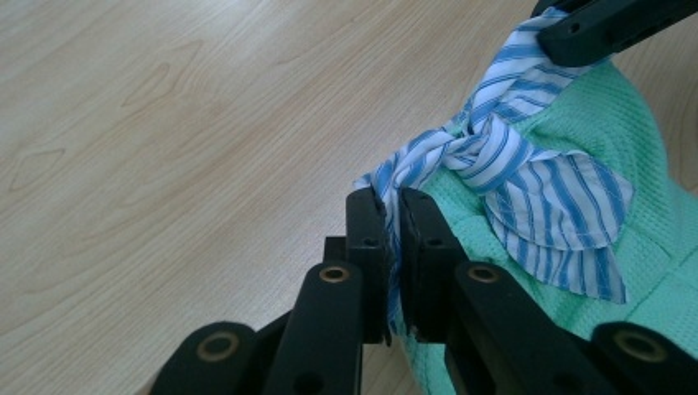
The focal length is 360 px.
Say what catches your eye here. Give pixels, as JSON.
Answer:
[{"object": "blue-and-white striped tie", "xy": [527, 178]}]

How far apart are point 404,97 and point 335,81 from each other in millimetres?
42

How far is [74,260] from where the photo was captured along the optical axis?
0.555 feet

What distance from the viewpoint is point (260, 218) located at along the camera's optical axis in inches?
7.04

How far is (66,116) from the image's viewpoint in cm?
19.8

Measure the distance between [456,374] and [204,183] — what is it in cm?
15.7

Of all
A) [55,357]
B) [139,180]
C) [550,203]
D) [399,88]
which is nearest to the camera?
[550,203]

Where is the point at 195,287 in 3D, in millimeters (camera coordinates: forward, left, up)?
(166, 72, -42)

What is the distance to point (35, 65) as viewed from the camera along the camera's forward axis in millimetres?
211

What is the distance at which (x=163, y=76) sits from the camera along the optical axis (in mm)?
210

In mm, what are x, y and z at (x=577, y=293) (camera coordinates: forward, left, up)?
(147, -94, -40)

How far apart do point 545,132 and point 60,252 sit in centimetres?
22.1

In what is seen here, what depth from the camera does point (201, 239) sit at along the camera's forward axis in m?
0.174

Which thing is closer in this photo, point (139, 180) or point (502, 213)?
point (502, 213)

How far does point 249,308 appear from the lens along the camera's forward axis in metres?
0.163

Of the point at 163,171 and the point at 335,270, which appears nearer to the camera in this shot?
the point at 335,270

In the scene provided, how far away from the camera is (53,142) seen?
0.630ft

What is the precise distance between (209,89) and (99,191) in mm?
80
